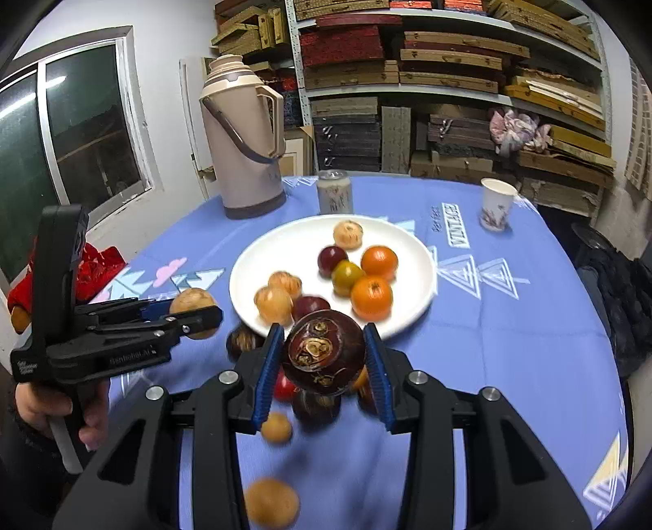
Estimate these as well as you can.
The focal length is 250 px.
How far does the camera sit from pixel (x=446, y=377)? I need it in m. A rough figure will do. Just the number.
0.20

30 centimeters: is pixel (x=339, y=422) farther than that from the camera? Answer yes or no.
no

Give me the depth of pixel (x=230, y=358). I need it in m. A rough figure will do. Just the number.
0.25

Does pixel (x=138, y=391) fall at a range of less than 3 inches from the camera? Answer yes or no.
no

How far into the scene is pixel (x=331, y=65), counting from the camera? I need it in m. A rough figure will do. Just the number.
1.02

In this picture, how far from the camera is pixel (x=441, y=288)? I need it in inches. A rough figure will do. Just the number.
12

